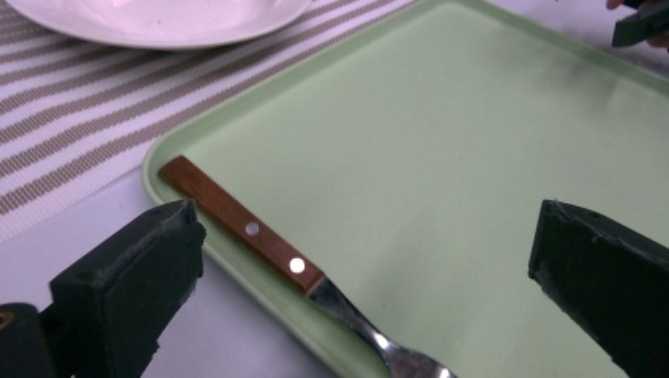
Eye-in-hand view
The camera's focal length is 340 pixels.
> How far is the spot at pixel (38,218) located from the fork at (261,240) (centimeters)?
about 10.4 cm
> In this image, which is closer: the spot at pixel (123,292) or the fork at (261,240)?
the spot at pixel (123,292)
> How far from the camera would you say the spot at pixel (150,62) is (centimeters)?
about 23.9 cm
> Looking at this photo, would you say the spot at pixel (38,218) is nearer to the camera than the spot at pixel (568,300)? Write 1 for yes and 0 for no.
0
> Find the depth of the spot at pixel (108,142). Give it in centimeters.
about 19.1 cm
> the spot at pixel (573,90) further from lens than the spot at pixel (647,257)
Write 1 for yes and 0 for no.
1
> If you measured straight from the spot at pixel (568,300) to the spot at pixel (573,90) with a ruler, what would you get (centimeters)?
about 29.2 cm
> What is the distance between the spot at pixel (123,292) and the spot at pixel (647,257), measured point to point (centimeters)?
about 9.2 cm
